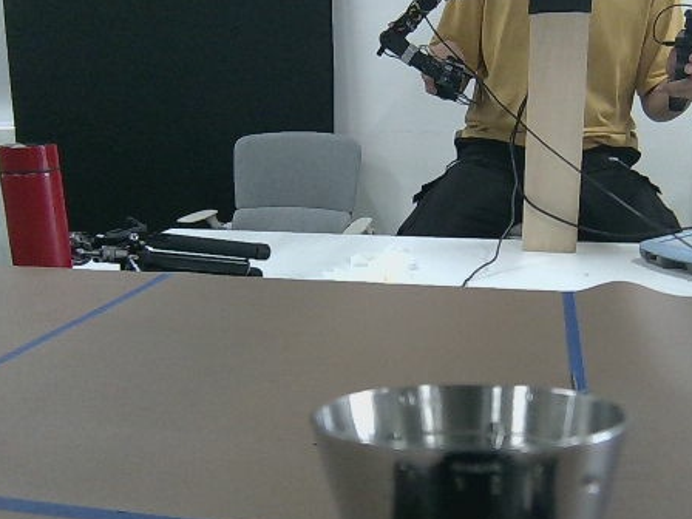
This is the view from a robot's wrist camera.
Next: the spot at (408, 295) or the spot at (335, 414), which is closer to the camera? The spot at (335, 414), it seems.
What's the camera's distance to the spot at (298, 19) (m)? A rough figure will do. Looks like 2.4 m.
Depth reading at the spot at (397, 255) (m)? A rough figure will do. 1.1 m.
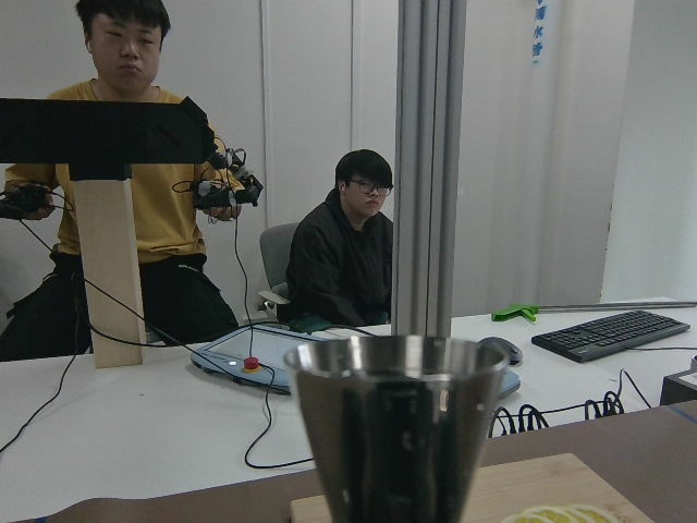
Next: the spot at (156, 141) or the spot at (428, 267), which is closer to the camera? The spot at (428, 267), it seems.
What's the camera's distance to the spot at (259, 362) (m)? A rough figure will do. Looks like 1.0 m.
Depth reading at the spot at (149, 55) (m)? A rough figure will do. 1.2 m.
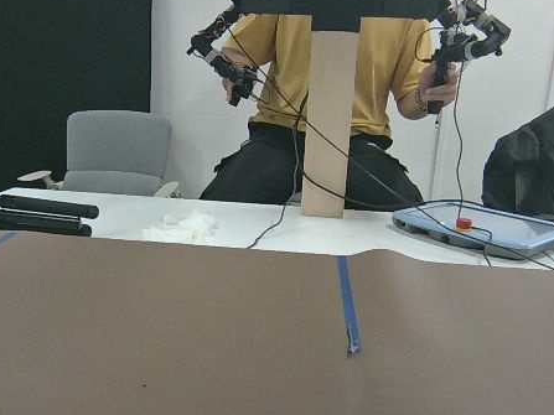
Next: the spot at (311, 72) or the spot at (96, 17), which is closer to the camera? The spot at (311, 72), it seems.
What's the camera's distance to the spot at (529, 231) (m)? A rough figure will do. Looks like 1.1 m.
Depth reading at the spot at (109, 388) (m)? A rough figure will do. 0.4 m.
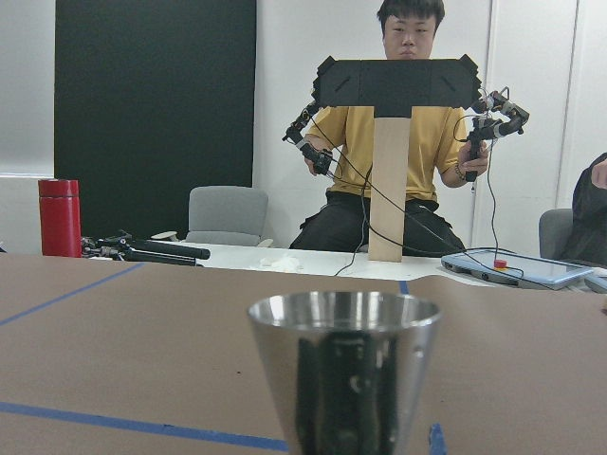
Next: the spot at (531, 300) or the spot at (220, 20), which is closer to the camera? The spot at (531, 300), it seems.
What's the camera's distance to the spot at (381, 215) (m)? A rough figure will do. Looks like 1.2 m.
Depth reading at the spot at (223, 361) (m)? A rough figure will do. 0.4 m.
